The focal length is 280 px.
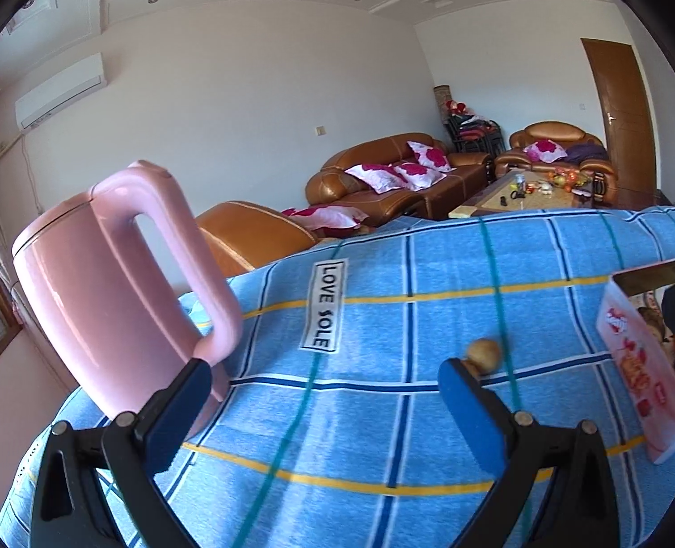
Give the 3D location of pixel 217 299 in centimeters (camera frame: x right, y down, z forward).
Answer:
(-8.3, 1.7, 17.7)

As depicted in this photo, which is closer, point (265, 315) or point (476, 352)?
point (476, 352)

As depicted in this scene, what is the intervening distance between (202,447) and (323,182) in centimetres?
228.2

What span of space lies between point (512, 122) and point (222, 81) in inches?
144.87

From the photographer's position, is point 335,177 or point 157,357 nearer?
point 157,357

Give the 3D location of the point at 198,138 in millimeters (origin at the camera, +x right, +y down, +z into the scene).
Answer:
(-1065, -1071, 1747)

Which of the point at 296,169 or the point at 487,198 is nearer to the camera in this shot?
the point at 487,198

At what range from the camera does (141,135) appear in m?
1.453

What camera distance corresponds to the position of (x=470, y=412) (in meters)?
0.077

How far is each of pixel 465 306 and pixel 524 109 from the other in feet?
13.830

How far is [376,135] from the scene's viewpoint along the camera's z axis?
2.826m

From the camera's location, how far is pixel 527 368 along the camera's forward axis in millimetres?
157

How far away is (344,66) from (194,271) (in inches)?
127.98

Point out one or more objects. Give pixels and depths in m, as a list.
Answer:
- blue checked cloth (377, 428): 0.159 m
- tall pink kettle (108, 290): 0.140 m

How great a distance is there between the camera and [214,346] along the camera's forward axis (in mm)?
194

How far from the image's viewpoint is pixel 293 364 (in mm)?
224

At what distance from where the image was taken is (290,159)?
2276mm

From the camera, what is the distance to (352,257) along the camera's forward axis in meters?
0.277
